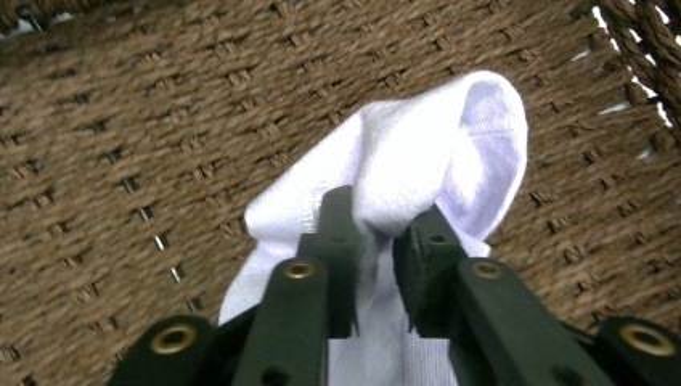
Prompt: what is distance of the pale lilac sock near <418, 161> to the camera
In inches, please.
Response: 3.3 in.

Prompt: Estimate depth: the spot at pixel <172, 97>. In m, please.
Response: 0.121 m.

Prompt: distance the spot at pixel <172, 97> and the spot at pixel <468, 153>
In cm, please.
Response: 10.0 cm.

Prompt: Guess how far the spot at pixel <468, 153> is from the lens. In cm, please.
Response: 9.8 cm.

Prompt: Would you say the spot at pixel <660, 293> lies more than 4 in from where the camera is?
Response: Yes.

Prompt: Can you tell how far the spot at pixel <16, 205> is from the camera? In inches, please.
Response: 4.4 in.

